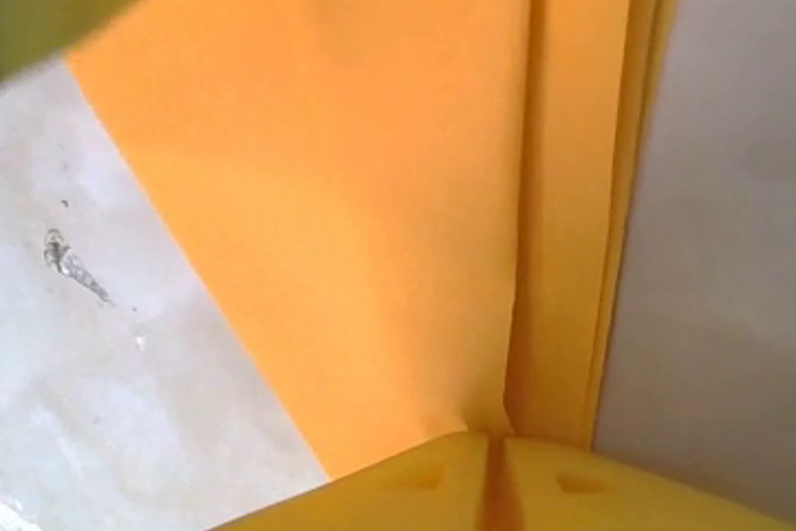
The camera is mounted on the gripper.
Should you shift left or right to be lined up with the paper @ (393, 159)?
With the gripper as reference, the paper @ (393, 159) sits to the left.
Along the approach direction, how far is the paper @ (393, 159) past the fingertips? No need to be exact.
Ignoring sideways offset, the paper @ (393, 159) is ahead of the fingertips along the approach axis by 6mm.
